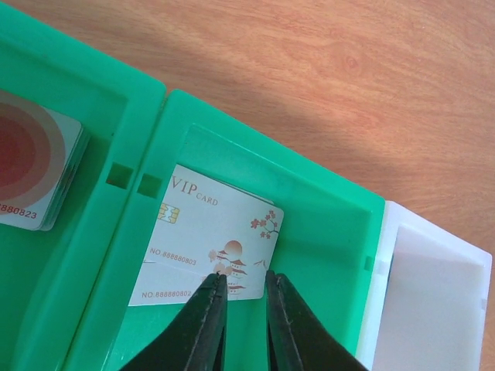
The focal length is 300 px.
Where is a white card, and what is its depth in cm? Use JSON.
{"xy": [213, 228], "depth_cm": 17.9}
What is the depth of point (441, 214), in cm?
32.1
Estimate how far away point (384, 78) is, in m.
0.284
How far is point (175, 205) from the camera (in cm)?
16.9
